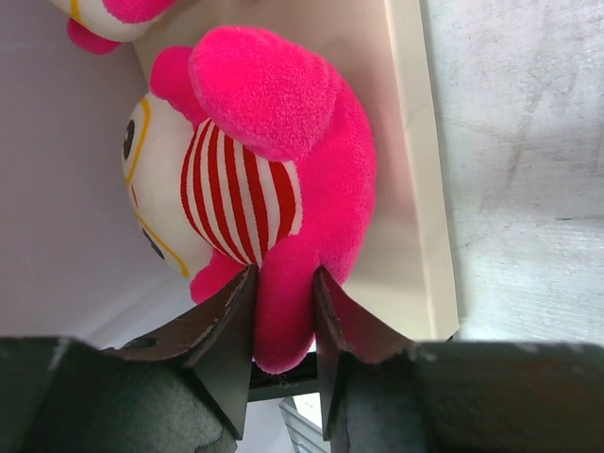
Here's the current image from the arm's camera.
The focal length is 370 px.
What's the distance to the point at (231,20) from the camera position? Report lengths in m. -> Close to 0.200m.
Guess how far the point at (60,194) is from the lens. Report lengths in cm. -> That's 27.6cm.
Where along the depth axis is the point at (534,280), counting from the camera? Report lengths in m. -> 0.168m or so.
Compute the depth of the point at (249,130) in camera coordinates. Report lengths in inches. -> About 4.6in from the camera.
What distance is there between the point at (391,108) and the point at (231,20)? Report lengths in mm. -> Approximately 109mm.
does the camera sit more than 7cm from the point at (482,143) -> yes
